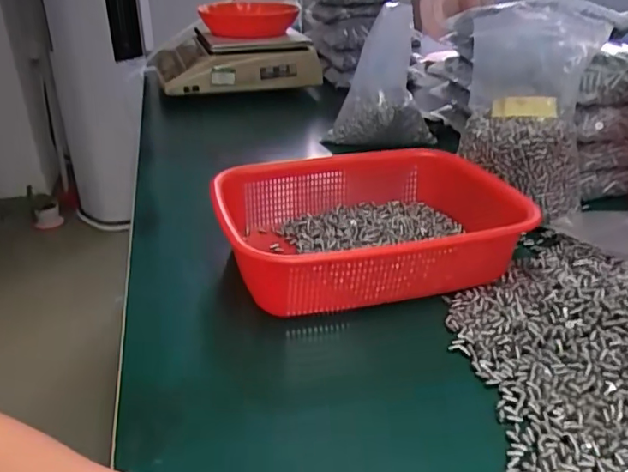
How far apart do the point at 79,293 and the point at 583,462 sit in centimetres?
201.6

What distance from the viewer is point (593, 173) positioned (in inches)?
26.84

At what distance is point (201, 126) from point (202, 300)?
0.64 metres

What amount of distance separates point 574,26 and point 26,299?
2046mm

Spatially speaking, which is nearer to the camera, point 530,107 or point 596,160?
point 530,107

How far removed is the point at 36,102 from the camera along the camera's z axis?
1982 millimetres

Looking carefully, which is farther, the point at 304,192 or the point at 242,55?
the point at 242,55

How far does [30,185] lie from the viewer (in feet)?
6.68

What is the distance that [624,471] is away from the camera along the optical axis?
33.6cm

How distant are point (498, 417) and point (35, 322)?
2.03m

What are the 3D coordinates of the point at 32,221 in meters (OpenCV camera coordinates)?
(-1.111, -0.056, 2.064)

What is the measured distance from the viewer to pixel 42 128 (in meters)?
2.03

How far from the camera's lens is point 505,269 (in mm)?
508

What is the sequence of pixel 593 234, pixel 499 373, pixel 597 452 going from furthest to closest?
1. pixel 593 234
2. pixel 499 373
3. pixel 597 452

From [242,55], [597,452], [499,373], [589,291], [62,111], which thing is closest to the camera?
[597,452]

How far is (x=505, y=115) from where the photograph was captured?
2.030 feet

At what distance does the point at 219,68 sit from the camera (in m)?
1.07

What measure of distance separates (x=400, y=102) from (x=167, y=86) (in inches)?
18.17

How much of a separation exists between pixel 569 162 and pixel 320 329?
0.33 meters

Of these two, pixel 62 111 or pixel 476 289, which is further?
pixel 62 111

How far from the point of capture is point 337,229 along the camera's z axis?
584 millimetres

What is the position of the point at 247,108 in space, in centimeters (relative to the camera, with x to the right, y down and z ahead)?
(-13.5, -25.5, 107.8)

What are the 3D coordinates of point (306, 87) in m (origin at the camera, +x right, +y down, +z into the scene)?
(-0.017, -0.303, 1.104)
